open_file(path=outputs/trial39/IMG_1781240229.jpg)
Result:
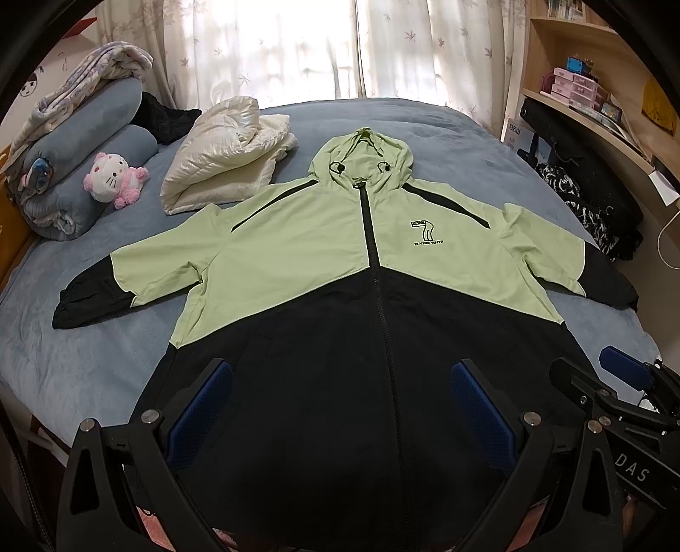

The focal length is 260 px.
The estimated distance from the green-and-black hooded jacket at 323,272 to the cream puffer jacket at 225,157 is 304 millimeters.
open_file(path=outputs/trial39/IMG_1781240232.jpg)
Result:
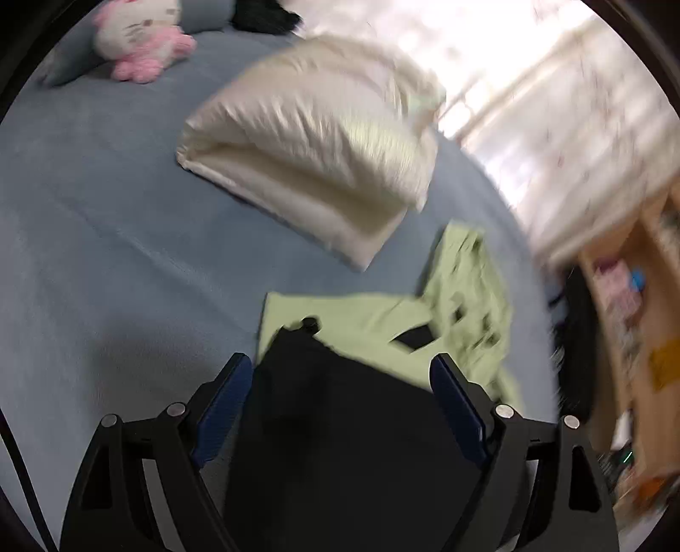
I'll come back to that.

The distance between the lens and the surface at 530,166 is 836 millimeters.
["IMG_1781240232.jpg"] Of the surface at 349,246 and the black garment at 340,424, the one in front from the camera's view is the black garment at 340,424.
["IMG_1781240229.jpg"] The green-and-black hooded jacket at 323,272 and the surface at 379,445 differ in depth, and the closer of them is the surface at 379,445.
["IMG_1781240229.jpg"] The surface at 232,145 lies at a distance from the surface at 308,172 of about 174 millimeters.
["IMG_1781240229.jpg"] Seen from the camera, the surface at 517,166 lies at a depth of 591 millimeters.
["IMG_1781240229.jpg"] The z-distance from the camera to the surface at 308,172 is 515 millimeters.
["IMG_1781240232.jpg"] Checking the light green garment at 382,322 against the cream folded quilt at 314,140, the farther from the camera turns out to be the light green garment.
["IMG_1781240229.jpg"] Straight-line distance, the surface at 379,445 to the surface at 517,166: 822 millimeters.
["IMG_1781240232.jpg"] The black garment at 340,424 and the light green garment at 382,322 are 106 millimeters apart.
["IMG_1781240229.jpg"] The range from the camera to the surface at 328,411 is 225 millimeters.
